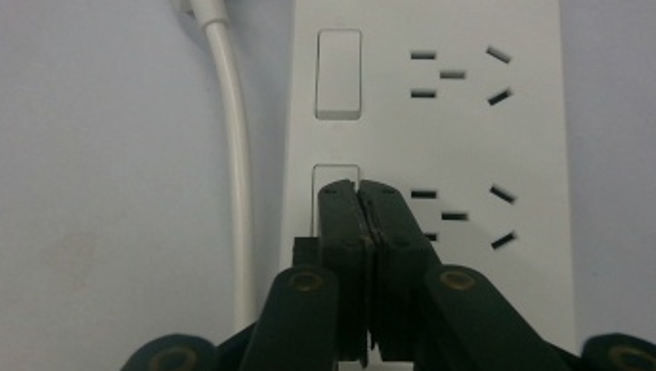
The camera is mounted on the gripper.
The spot at (540, 155) closer than the spot at (115, 268)? (Y/N)
Answer: Y
Which is nearer in depth, the socket at (459, 215) or the spot at (50, 370)?
Answer: socket at (459, 215)
What distance is there between the socket at (459, 215) and the spot at (490, 167)? In inches, please.
Answer: 0.7
Which one's further back, the spot at (234, 79) or the spot at (568, 282)?
Answer: spot at (234, 79)
What's the depth to the spot at (490, 167)? In inches, please.
Answer: 4.9
What's the depth to the spot at (609, 29)? In inches, please.
Answer: 6.1
